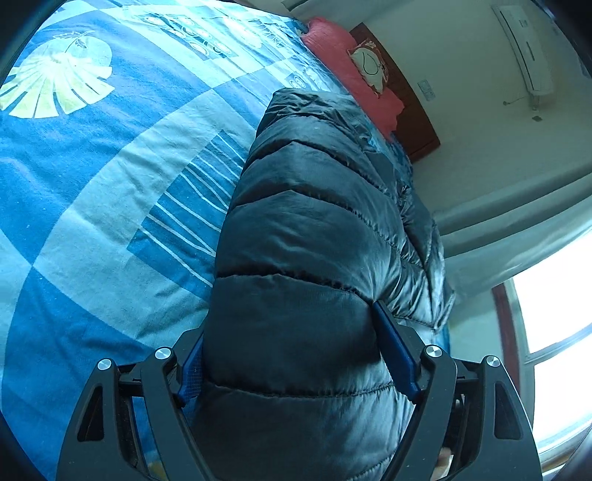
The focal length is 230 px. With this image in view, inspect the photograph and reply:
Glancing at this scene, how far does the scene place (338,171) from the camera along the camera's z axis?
12.1 cm

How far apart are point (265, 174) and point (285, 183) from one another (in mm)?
16

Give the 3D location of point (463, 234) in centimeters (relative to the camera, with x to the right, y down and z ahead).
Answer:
(78.1, -6.8, 87.3)

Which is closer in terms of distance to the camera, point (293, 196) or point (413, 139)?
point (293, 196)

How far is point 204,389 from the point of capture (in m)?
0.076

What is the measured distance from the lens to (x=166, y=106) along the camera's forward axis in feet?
0.451

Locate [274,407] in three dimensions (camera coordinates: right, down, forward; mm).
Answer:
(-9, 59, 70)

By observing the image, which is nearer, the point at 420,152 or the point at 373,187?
the point at 373,187

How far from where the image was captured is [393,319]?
0.313ft

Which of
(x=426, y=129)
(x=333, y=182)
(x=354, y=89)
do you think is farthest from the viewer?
(x=426, y=129)

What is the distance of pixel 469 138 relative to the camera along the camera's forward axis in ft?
4.207

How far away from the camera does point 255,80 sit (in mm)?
274

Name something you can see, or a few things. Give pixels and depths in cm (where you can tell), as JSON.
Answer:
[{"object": "dark quilted puffer jacket", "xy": [311, 237], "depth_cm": 9.9}, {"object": "air conditioner", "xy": [525, 48]}, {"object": "dark wooden headboard", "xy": [407, 100], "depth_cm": 127.8}, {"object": "blue patterned bedspread", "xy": [93, 178]}, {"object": "red pillow", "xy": [355, 74], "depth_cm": 95.0}]

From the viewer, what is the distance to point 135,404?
73 millimetres

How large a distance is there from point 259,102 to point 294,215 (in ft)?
0.796

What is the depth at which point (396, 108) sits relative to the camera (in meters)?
1.221

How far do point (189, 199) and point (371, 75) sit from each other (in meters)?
1.366

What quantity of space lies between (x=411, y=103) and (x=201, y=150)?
1773 millimetres
